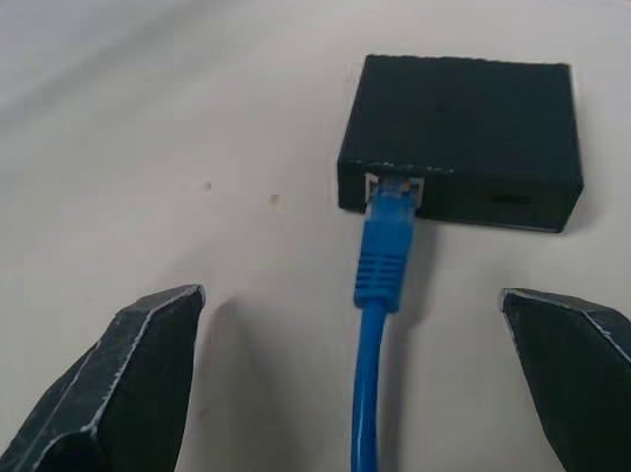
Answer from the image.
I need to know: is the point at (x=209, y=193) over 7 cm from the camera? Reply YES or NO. YES
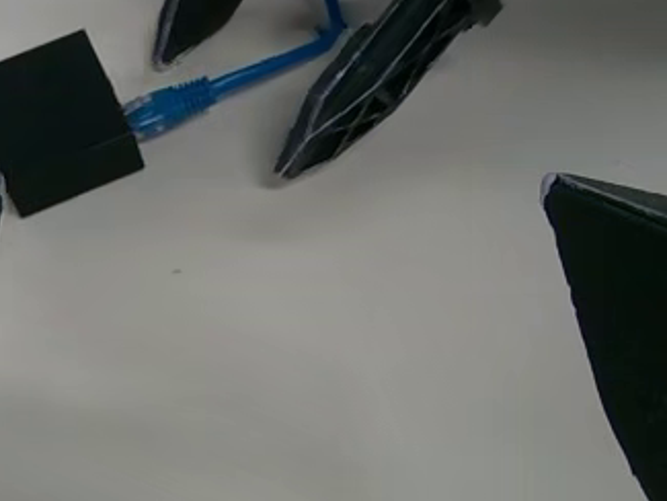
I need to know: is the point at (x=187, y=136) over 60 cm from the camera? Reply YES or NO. NO
